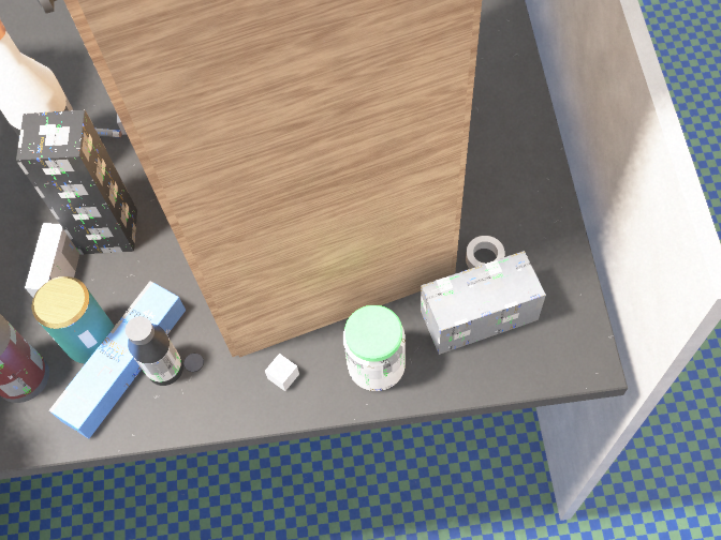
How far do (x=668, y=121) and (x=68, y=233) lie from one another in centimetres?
73.7

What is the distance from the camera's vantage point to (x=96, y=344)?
112.3 centimetres

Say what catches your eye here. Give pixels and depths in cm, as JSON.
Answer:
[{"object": "jar", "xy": [374, 347], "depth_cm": 103.5}, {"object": "box", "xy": [113, 364], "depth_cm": 111.6}, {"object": "block", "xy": [282, 372], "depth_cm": 111.5}, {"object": "coin", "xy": [193, 362], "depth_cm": 115.4}]

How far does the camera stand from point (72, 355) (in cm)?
113.6

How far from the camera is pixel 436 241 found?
3.543ft

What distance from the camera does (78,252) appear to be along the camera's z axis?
122.9cm

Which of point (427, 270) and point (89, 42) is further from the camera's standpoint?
point (427, 270)

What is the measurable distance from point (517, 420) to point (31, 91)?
3.845ft

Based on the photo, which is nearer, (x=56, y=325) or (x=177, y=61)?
(x=177, y=61)

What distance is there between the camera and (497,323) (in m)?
1.118

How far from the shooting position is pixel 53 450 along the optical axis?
111.4 cm

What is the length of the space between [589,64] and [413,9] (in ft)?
1.774

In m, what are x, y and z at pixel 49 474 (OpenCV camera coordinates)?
(-0.625, 0.412, 1.873)

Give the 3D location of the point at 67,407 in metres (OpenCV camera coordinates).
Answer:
(-0.345, 0.162, 1.094)

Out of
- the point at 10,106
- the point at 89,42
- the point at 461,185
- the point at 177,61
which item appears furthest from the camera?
the point at 10,106

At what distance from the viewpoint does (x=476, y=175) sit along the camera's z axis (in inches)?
49.63

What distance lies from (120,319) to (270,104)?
48.8 centimetres

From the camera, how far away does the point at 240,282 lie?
99.2cm
